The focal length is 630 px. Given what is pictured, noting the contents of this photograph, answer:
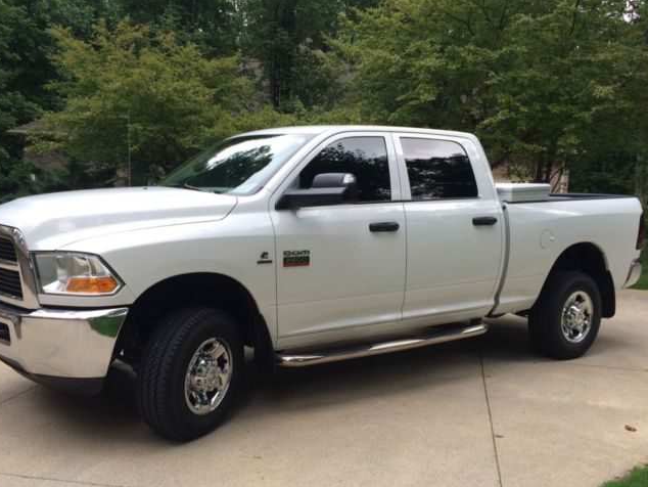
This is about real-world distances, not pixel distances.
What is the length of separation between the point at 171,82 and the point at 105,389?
9.95 meters

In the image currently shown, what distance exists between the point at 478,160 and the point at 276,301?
2.44 meters

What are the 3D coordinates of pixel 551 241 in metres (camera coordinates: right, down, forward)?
(2.03, -0.01, 5.75)

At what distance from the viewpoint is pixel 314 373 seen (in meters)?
5.46

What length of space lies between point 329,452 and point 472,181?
8.93ft

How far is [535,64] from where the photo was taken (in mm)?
11063

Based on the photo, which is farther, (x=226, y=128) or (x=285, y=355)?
(x=226, y=128)

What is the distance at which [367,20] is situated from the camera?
13507 millimetres

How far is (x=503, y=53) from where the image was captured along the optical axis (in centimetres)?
1087

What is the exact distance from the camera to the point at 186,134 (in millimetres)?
13971

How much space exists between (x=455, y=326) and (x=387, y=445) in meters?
2.00

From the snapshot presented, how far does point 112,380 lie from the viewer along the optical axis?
5.12m

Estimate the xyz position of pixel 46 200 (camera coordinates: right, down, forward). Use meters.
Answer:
(-1.76, -0.27, 3.93)

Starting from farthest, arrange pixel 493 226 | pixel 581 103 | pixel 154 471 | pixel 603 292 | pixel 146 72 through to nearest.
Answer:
pixel 146 72
pixel 581 103
pixel 603 292
pixel 493 226
pixel 154 471

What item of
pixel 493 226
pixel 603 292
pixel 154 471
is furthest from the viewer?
pixel 603 292

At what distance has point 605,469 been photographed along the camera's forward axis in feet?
12.2

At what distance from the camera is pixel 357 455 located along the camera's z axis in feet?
12.5

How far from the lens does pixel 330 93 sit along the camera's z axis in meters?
21.5

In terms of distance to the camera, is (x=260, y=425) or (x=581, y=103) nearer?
(x=260, y=425)

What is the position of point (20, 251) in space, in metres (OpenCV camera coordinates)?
(-1.74, 0.04, 3.55)

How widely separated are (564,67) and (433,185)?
285 inches

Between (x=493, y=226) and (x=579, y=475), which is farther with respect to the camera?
(x=493, y=226)

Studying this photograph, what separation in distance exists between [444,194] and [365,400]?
5.81 feet
